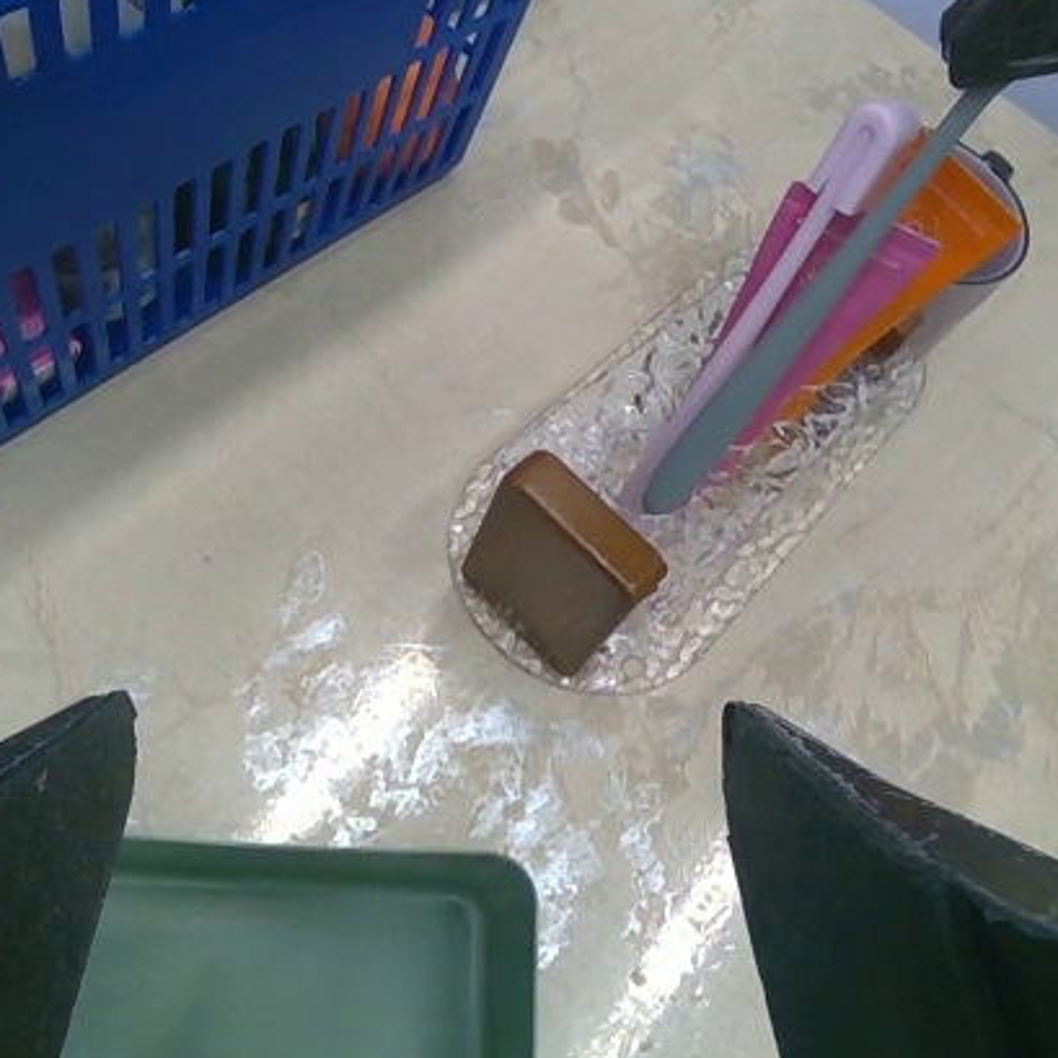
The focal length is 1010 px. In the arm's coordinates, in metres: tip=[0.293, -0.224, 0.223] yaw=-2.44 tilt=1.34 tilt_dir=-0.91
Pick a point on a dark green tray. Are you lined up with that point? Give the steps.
Dark green tray: pixel (298, 1010)
Spot straight below the gripper: (339, 929)
Error right in the image ~ -0.011 m
Error up in the image ~ -0.024 m
Image right, in the arm's axes = (cos(yaw), sin(yaw)) = (cos(-2.44), sin(-2.44)) = (-0.764, -0.645)
Image up, in the arm's axes = (-sin(yaw), cos(yaw)) = (0.645, -0.764)
Move = error right * image right + error up * image up = -0.011 * (-0.764, -0.645) + (-0.024) * (0.645, -0.764) = (-0.007, 0.025) m
Goal = tip + move = (0.293, -0.224) + (-0.007, 0.025) = (0.286, -0.199) m
Distance to move = sqrt((-0.007)**2 + 0.025**2) = 0.026 m
Lined up (within 0.02 m)? 0.026 >= 0.02, so no
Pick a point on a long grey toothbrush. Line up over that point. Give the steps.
Long grey toothbrush: pixel (730, 410)
Spot straight below the gripper: (339, 929)
Error right in the image ~ 0.108 m
Error up in the image ~ 0.143 m
Image right, in the arm's axes = (cos(yaw), sin(yaw)) = (cos(-2.44), sin(-2.44)) = (-0.764, -0.645)
Image up, in the arm's axes = (-sin(yaw), cos(yaw)) = (0.645, -0.764)
Move = error right * image right + error up * image up = 0.108 * (-0.764, -0.645) + 0.143 * (0.645, -0.764) = (0.010, -0.179) m
Goal = tip + move = (0.293, -0.224) + (0.010, -0.179) = (0.303, -0.403) m
Distance to move = sqrt(0.010**2 + (-0.179)**2) = 0.179 m
Lined up before moving (within 0.02 m)? 0.179 >= 0.02, so no
